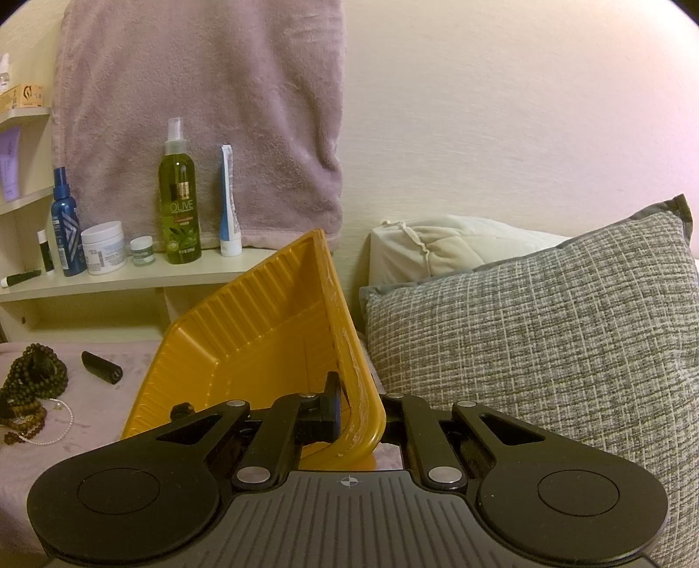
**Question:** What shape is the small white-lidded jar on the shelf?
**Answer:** It is a short cylinder.

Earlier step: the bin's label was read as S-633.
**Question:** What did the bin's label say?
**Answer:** S-633

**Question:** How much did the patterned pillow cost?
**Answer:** I can't tell its price from the photo.

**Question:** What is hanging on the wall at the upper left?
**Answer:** A towel or soft cloth.

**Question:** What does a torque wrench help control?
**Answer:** It helps control how tightly a bolt or nut is turned.

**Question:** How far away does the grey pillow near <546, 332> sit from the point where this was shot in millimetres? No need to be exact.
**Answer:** 229 millimetres

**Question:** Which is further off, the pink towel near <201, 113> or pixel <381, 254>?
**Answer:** pixel <381, 254>

